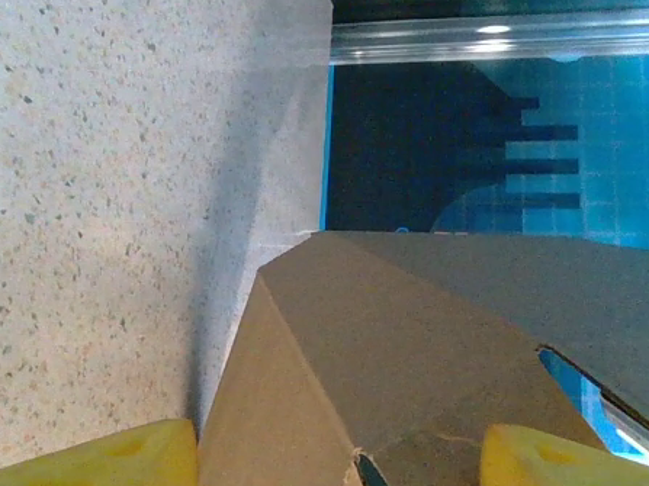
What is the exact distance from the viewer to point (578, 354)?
0.444 ft

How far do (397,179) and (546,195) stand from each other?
0.181 m

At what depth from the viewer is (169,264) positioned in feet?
0.945

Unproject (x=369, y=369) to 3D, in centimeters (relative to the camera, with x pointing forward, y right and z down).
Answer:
(13.3, 1.1, 3.0)

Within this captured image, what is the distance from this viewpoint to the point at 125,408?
0.815 feet

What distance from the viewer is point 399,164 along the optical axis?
0.716 m

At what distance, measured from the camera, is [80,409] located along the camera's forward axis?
21.7cm

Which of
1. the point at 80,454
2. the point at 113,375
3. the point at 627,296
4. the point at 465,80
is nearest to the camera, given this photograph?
the point at 80,454

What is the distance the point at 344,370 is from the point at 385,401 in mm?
18

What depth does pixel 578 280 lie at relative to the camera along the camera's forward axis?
0.631 feet

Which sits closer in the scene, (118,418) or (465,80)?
(118,418)

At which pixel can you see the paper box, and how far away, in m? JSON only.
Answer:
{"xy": [389, 335], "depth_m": 0.150}

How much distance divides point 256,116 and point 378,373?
0.321 metres

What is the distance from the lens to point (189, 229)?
31.0 centimetres

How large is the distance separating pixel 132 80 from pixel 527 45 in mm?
587

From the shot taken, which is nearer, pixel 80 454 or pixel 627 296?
pixel 80 454

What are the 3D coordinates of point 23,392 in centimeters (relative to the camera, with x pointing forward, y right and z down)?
(18.7, -10.0, 5.0)

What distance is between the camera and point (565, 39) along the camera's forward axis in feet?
2.256
